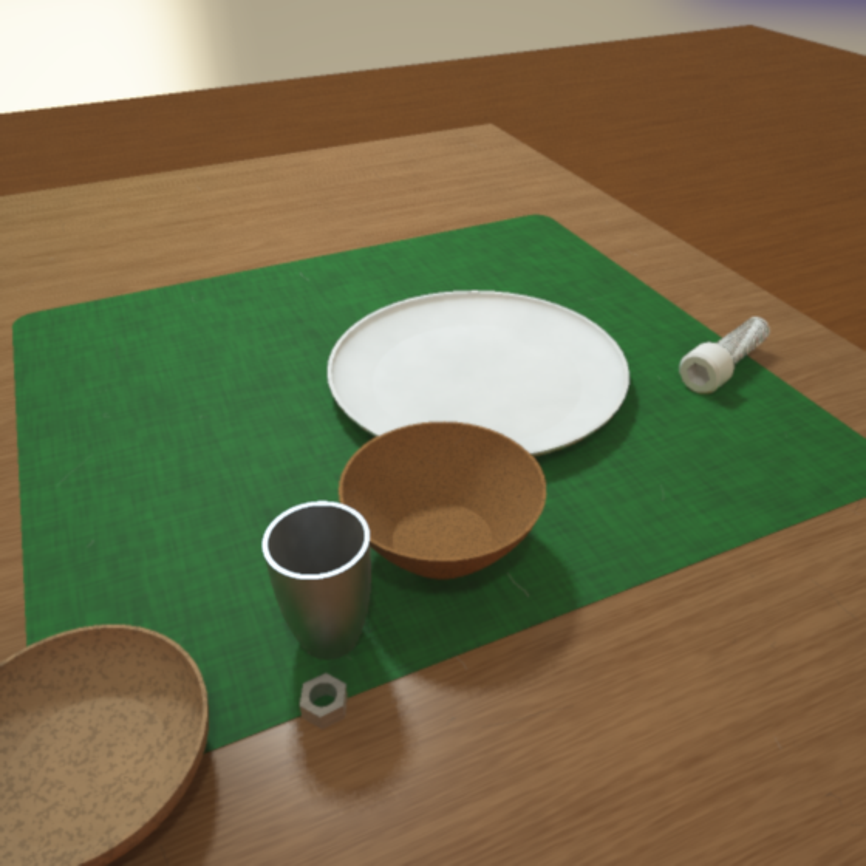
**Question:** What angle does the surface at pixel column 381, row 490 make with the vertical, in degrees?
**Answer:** Roughly 34 degrees

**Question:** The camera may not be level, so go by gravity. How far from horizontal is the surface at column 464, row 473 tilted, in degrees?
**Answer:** Roughly 55 degrees

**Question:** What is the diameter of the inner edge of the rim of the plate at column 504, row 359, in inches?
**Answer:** Roughly 8.1 in

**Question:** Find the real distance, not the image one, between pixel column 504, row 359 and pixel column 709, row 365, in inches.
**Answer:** Roughly 5.6 in

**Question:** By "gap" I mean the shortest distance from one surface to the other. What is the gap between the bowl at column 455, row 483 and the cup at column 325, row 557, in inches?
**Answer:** Roughly 0.2 in

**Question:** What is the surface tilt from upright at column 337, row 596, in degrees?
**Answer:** Roughly 2 degrees

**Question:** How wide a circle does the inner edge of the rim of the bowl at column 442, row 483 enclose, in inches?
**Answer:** Roughly 4.1 in

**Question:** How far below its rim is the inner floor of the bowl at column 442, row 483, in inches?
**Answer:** Roughly 1.6 in

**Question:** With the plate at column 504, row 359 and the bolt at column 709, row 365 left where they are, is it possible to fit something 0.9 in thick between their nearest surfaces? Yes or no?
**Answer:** Yes

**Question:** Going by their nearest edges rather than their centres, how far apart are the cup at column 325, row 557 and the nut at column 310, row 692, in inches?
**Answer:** Roughly 0.4 in

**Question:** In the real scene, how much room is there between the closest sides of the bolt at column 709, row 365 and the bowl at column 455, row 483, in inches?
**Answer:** Roughly 6.9 in

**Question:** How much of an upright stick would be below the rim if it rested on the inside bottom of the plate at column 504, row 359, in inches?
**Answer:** Roughly 0.5 in

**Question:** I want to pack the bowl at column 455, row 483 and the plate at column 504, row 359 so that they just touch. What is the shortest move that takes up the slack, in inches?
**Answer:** Roughly 0.7 in

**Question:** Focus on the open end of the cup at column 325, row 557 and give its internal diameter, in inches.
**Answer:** Roughly 1.7 in

